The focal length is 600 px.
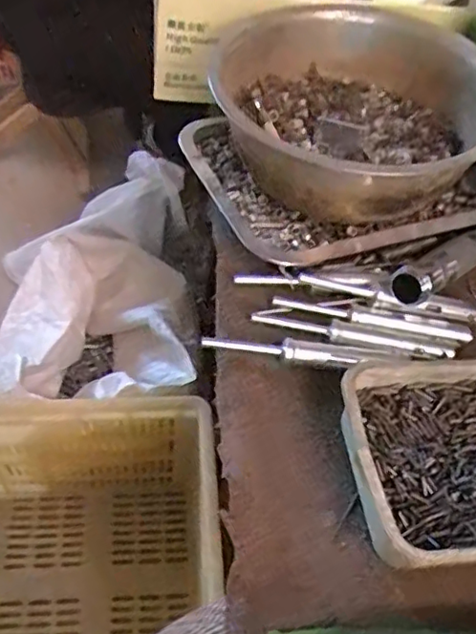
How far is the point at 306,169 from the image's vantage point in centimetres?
40.7

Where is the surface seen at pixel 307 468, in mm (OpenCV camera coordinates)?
(43, 95, 368)

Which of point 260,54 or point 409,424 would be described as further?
point 260,54

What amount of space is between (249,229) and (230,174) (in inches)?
2.64

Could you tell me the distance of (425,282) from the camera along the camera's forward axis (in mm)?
422

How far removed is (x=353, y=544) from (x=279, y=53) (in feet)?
1.294

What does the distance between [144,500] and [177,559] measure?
0.334ft

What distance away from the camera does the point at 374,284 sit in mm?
465

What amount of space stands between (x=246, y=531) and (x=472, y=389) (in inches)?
6.97

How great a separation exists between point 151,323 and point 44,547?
0.371 metres

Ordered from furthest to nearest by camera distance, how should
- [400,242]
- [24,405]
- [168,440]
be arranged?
[168,440] > [24,405] > [400,242]

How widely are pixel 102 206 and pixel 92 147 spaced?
447mm

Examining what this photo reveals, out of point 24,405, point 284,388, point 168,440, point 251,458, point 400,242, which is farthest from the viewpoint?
point 168,440

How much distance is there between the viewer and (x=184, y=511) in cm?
88.3

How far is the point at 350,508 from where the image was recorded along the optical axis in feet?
1.171

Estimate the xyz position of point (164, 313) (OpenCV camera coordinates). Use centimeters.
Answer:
(-10.6, -0.4, 86.7)

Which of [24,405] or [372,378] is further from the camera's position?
[24,405]

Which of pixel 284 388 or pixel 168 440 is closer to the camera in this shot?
pixel 284 388

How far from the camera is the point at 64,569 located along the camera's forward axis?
83.3 centimetres

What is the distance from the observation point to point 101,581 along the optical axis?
0.830 metres

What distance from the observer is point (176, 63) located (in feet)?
1.881

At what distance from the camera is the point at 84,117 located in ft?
4.038

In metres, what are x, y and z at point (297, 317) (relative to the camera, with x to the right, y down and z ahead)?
(0.044, 0.001, 0.445)
